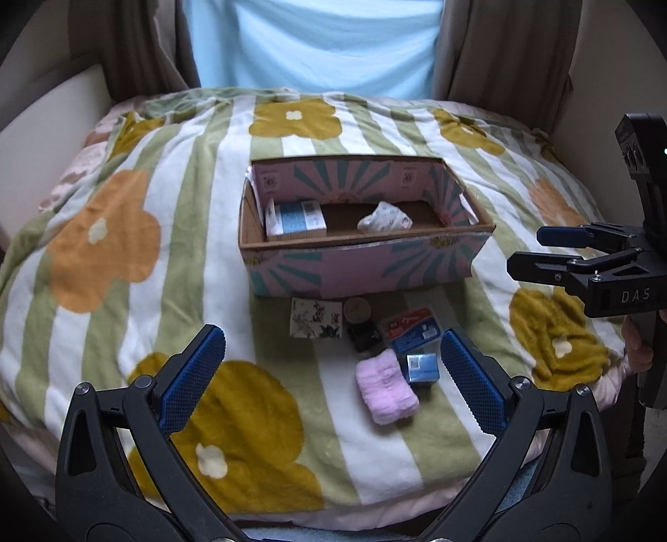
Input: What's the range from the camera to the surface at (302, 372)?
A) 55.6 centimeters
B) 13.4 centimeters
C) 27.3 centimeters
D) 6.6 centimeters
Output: C)
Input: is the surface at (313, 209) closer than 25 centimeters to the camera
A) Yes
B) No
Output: B)
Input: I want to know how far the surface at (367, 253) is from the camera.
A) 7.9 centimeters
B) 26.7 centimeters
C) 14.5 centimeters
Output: B)
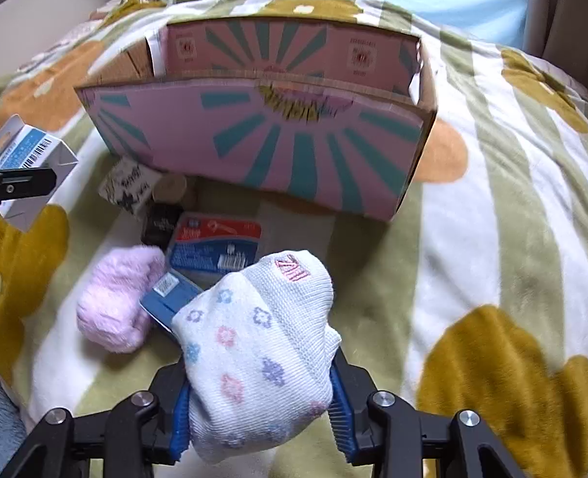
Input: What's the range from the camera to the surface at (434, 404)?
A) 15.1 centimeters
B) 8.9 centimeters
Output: A)
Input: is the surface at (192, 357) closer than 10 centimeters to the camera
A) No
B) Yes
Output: B)
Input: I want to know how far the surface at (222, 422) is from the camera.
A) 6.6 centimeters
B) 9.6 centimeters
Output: A)
